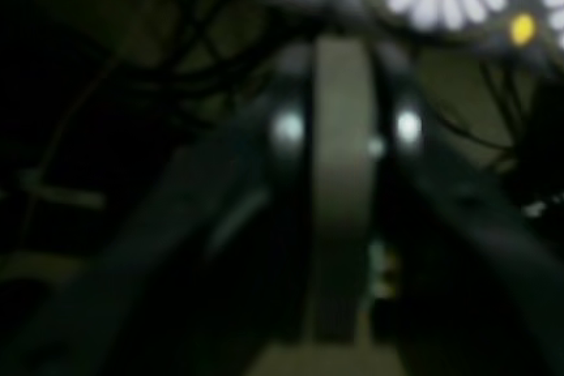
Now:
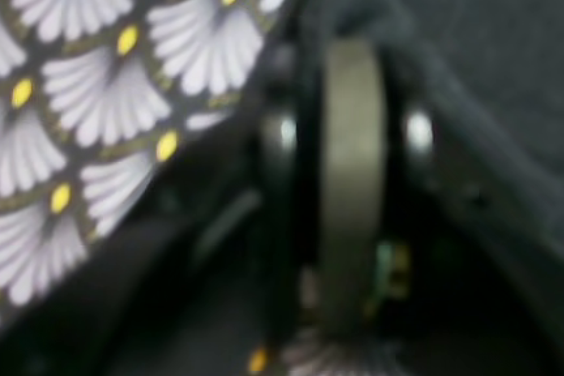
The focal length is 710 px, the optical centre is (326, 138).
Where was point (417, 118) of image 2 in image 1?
on the gripper
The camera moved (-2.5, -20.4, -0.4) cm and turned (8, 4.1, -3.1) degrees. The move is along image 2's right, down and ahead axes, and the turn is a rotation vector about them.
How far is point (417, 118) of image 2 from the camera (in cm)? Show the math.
In image 1: it moves with the camera, so can't triangulate
Estimated depth ~ 9.7 cm
